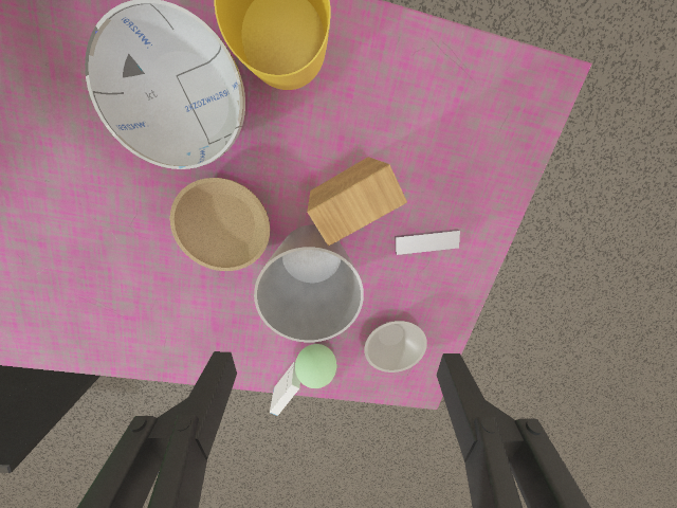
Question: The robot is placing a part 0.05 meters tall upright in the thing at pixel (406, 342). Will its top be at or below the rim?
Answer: no

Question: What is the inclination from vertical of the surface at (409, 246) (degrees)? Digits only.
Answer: 90

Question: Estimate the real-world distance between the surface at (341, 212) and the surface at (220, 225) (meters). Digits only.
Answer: 0.17

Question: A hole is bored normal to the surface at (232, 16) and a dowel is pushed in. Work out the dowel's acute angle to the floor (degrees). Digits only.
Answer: 1

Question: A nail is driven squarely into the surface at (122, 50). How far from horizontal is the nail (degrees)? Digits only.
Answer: 30

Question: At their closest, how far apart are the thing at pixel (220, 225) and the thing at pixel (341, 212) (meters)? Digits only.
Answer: 0.05

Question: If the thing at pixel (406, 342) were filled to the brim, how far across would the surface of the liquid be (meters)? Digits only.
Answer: 0.08

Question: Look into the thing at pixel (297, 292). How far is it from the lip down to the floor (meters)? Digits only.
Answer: 0.10

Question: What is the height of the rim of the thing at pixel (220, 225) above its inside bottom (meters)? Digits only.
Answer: 0.02

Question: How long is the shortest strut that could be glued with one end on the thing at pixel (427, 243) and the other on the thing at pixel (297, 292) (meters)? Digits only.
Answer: 0.07

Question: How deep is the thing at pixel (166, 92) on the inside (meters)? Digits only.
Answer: 0.04

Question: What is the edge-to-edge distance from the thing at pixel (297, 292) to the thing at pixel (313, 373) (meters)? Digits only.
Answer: 0.08

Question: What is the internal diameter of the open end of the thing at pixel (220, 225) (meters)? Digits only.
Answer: 0.10

